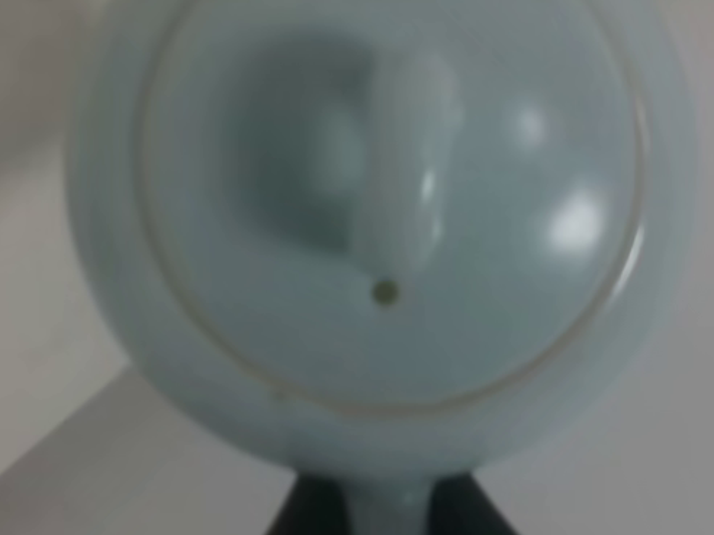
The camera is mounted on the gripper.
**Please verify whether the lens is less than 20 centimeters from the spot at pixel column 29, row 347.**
no

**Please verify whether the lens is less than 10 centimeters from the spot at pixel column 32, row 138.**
no

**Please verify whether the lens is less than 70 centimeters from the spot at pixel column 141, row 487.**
yes

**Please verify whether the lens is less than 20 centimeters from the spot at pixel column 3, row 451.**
no

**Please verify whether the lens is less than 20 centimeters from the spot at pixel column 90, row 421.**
no

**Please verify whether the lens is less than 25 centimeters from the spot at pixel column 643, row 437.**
no

